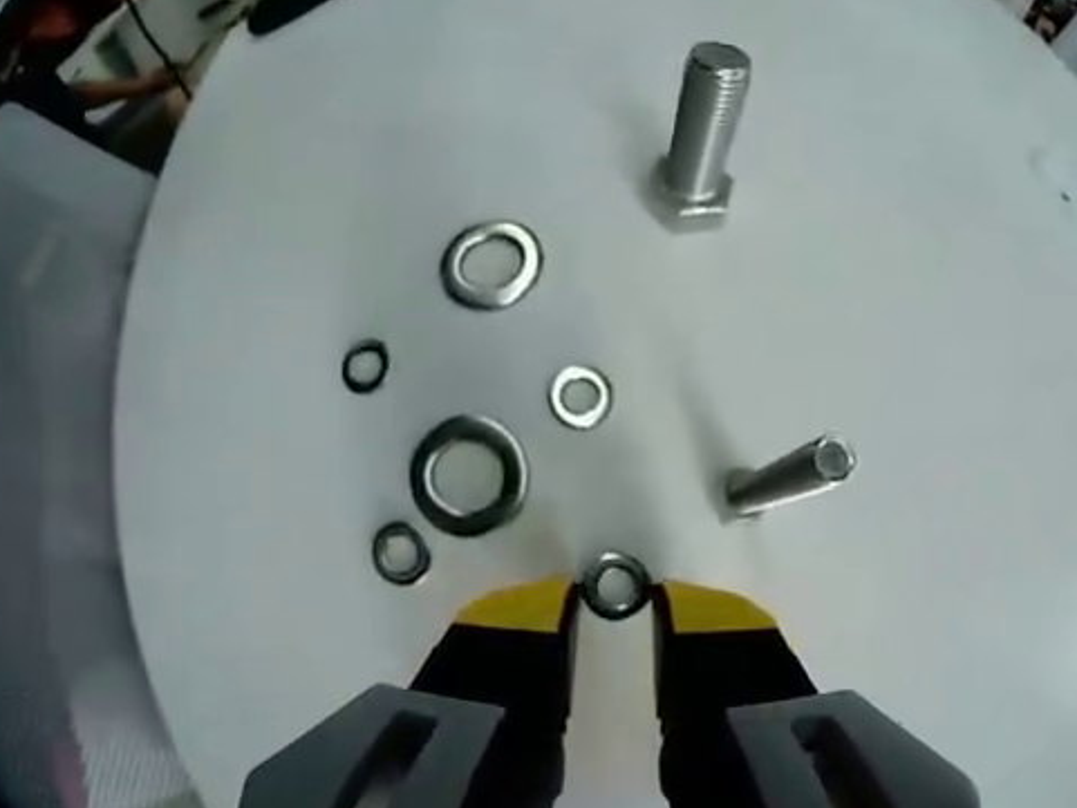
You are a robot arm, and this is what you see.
Question: Could you check which is nearer to the camera, the low small washer at pixel column 399, row 551 or the small bolt at pixel column 789, row 475?
Answer: The small bolt

Question: Find which of the large bolt at pixel column 699, row 133 and the white table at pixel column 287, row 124 lies farther from the camera.
Answer: The white table

Question: To pick up the mid small washer at pixel column 581, row 397, how wide is it across?
Answer: ~0.7 in

Question: Tell me the distance between the camera and the nipped small washer at pixel column 619, row 585.
Answer: ~4.8 in

Question: What's the z-distance of the mid small washer at pixel column 581, row 397 from the camera?
Answer: ~5.5 in

